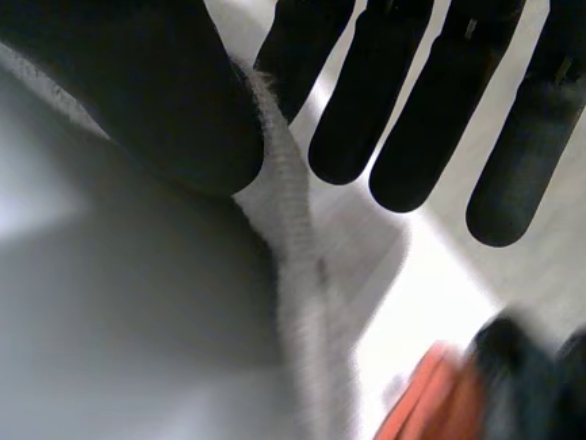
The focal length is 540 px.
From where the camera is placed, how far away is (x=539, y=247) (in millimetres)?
532

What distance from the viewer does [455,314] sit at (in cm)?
48.3

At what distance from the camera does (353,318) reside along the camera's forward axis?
1.133 ft

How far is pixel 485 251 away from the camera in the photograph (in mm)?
552

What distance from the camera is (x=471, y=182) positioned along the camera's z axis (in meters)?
0.542

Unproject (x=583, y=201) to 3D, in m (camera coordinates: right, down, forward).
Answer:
(0.288, -0.019, 0.506)

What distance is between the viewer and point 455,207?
0.555 meters

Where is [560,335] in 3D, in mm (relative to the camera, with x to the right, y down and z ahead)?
(283, 122, 541)

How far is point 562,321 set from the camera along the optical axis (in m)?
0.540

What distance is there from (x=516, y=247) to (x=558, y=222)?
0.158 feet

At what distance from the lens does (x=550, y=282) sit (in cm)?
53.6

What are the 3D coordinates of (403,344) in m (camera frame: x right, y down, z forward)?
(0.078, 0.087, 0.367)

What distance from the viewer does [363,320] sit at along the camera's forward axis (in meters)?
0.352
